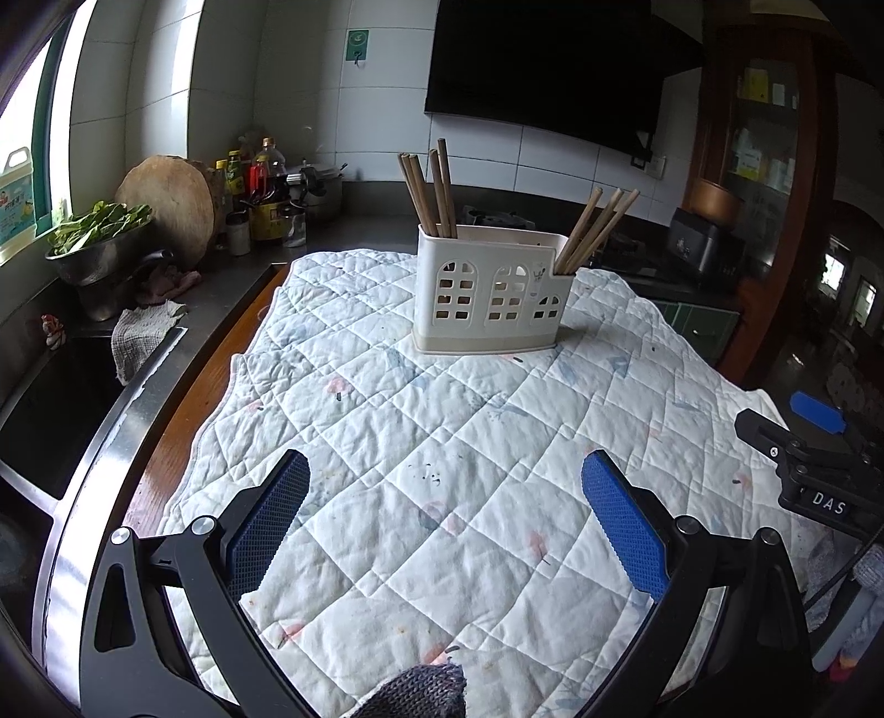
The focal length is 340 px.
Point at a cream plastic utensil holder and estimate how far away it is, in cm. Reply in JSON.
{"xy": [489, 292], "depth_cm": 38.4}
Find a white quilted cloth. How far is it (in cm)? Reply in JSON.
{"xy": [446, 532], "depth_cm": 23.4}
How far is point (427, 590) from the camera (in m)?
0.19
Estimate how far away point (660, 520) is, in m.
0.07
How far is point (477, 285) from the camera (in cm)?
37.6
